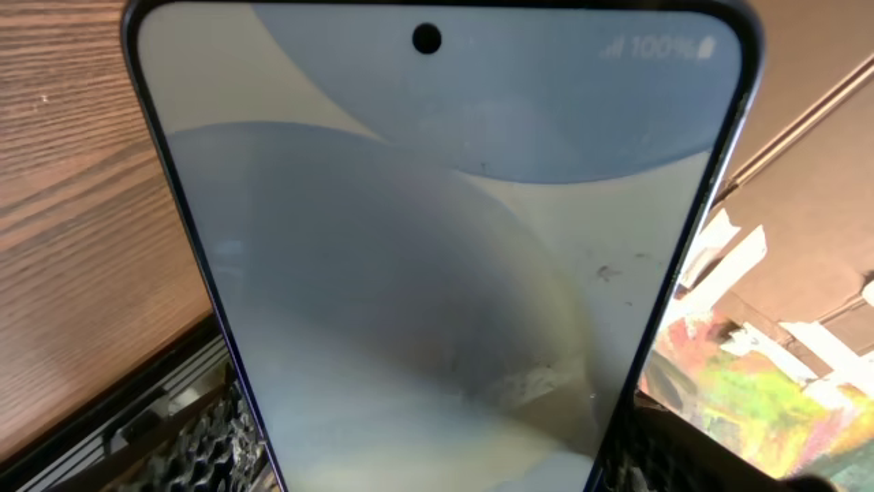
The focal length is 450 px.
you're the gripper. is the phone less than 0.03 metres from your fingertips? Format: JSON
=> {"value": false}
